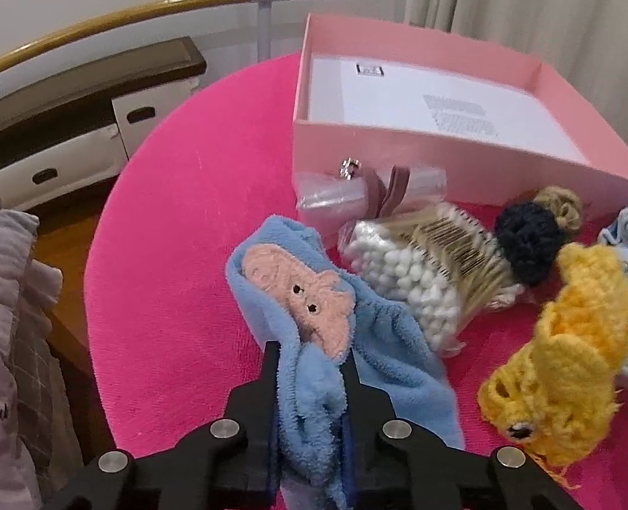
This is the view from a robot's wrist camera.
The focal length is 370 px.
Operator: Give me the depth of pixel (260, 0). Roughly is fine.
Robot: 103 cm
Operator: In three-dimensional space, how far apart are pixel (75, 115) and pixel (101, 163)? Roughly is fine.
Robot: 21 cm
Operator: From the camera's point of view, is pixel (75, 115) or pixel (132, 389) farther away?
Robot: Pixel (75, 115)
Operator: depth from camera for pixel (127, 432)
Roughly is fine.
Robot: 15 cm
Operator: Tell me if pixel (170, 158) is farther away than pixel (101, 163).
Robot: No
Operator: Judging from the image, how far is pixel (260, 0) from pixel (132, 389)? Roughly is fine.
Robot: 125 cm
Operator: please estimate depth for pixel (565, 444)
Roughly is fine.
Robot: 12 cm
